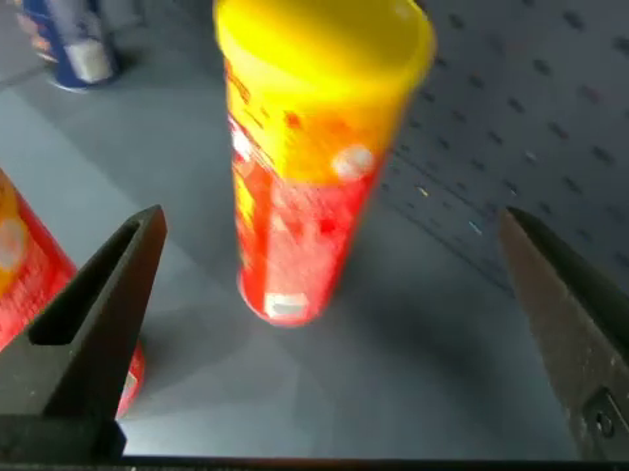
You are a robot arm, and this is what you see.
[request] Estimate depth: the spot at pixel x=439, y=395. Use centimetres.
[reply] about 30.1 centimetres
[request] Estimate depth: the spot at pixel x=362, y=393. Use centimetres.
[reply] about 29.4 centimetres
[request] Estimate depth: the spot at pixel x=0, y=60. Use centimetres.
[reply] about 43.1 centimetres
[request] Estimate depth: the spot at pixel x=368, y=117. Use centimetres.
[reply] about 15.1 centimetres
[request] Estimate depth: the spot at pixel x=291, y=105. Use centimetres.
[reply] about 14.0 centimetres
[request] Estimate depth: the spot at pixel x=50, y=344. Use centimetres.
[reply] about 8.2 centimetres
